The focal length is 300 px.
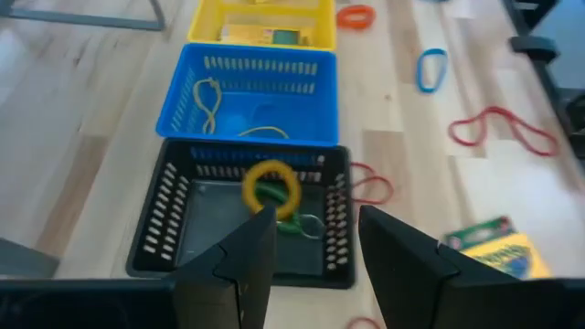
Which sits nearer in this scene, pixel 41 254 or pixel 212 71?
pixel 41 254

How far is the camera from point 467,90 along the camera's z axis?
1.175 feet

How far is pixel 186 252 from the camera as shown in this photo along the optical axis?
253 millimetres

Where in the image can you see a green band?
[272, 190]

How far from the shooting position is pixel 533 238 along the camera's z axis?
0.273m

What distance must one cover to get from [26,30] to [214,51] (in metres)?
0.282

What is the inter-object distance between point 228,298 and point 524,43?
0.506 m

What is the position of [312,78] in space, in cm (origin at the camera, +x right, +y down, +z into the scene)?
(1.9, -9.7, 32.2)

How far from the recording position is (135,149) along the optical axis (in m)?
0.302

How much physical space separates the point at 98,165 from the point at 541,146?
0.469 m

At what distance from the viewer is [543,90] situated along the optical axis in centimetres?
36.3

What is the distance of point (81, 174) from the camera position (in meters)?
0.287

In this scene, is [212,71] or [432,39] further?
[432,39]

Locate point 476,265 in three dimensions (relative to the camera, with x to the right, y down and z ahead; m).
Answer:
(0.040, 0.021, 0.064)

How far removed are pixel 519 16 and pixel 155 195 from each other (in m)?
0.541

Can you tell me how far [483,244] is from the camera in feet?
0.849

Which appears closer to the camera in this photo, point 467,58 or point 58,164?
point 58,164

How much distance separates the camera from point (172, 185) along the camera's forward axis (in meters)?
0.247
